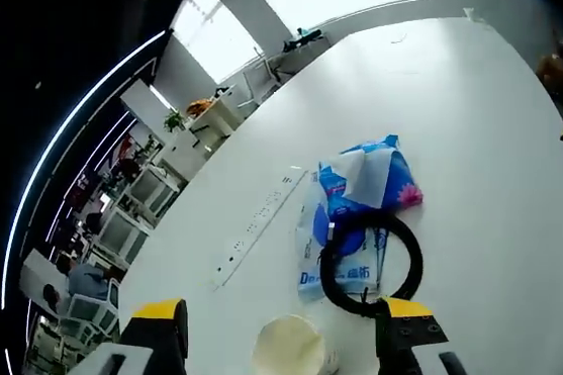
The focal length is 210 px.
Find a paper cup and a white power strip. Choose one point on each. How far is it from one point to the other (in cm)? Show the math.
Paper cup: at (293, 356), depth ≈ 16.7 cm
White power strip: at (237, 250), depth ≈ 41.3 cm
Difference across the image ≈ 11.9 cm
Depth difference = 41.3 - 16.7 = 24.6 cm
Distance = √(difference across the image² + depth difference²) = √(11.9² + 24.6²) = 27.3 cm
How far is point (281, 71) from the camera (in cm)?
246.4
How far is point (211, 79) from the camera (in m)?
3.987
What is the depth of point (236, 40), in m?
2.920
